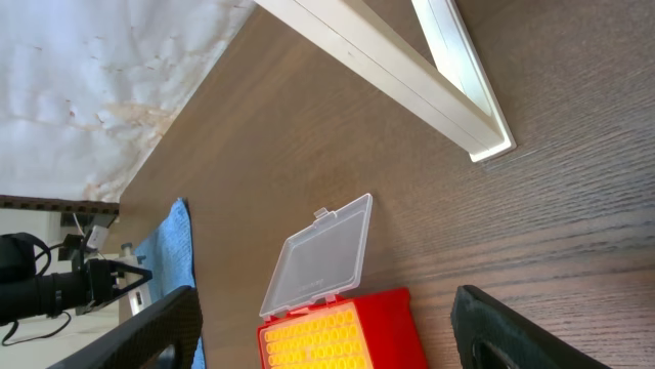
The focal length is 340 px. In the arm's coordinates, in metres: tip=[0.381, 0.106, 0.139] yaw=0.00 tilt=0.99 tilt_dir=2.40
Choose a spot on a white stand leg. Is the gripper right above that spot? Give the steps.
White stand leg: at (340, 24)
Going straight down, the gripper lands at: (516, 260)
Offset right in the image ≈ -0.013 m
Offset up in the image ≈ 0.096 m
Image right, in the arm's axes = (cos(yaw), sin(yaw)) = (cos(0.00), sin(0.00)) = (1.000, 0.000)
Image up, in the arm's axes = (-sin(yaw), cos(yaw)) = (0.000, 1.000)
Move = offset right * image right + offset up * image up = -0.013 * (1.000, 0.000) + 0.096 * (0.000, 1.000) = (-0.013, 0.096) m
New position = tip + move = (0.381, 0.106) + (-0.013, 0.096) = (0.368, 0.202) m
Length of the move = sqrt((-0.013)^2 + 0.096^2) = 0.097 m
Lined up (within 0.02 m)? 0.097 >= 0.02, so no
